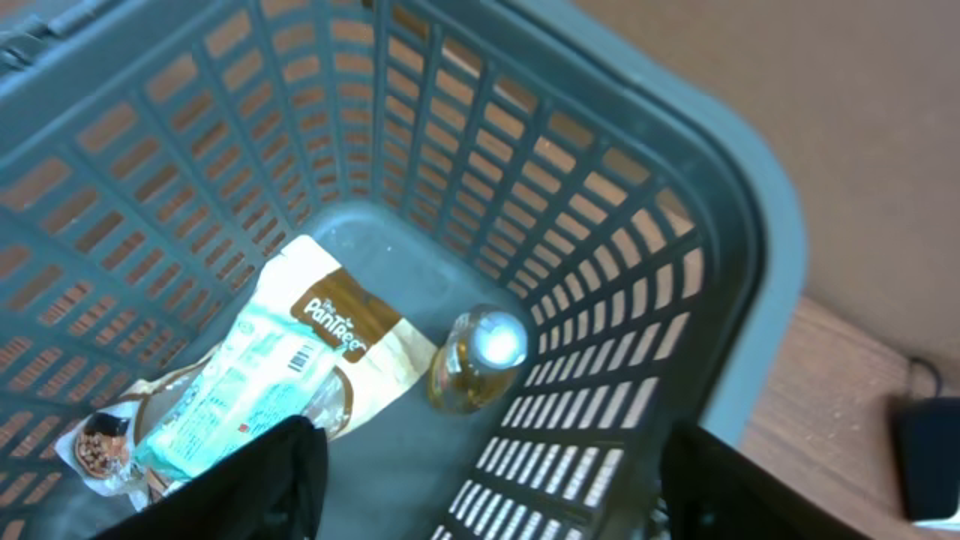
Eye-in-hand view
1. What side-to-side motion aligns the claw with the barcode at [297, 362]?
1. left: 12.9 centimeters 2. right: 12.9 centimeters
1
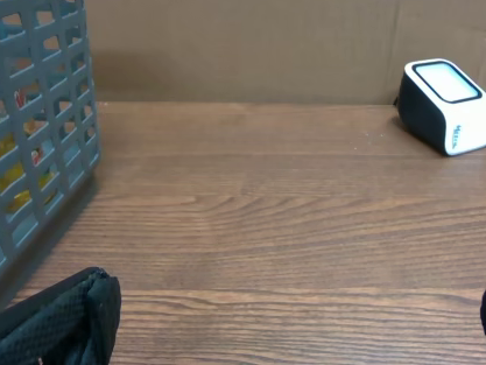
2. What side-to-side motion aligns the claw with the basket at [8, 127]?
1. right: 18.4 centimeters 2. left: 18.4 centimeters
2
